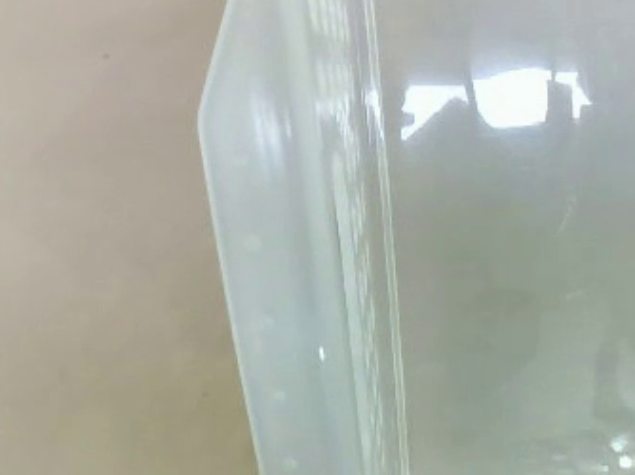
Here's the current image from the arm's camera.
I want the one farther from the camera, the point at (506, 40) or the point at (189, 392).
The point at (189, 392).
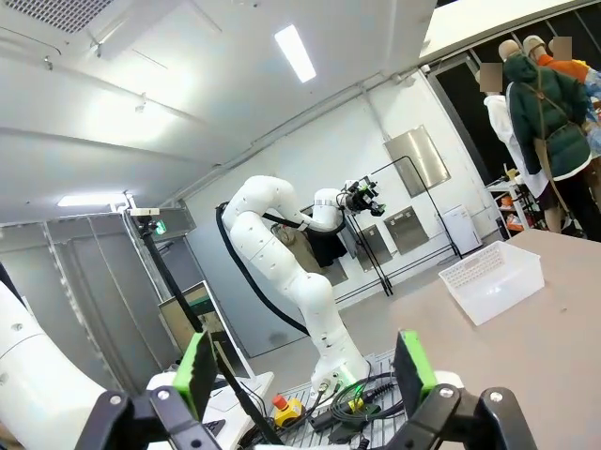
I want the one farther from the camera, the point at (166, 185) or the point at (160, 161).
The point at (166, 185).
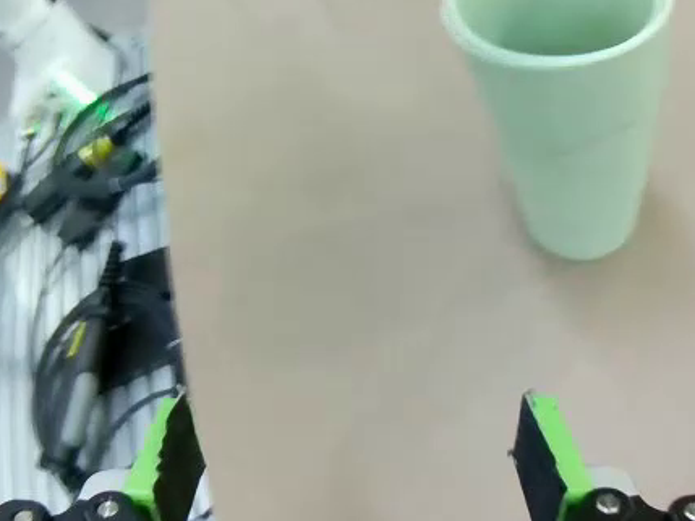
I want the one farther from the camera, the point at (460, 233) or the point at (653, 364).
The point at (460, 233).
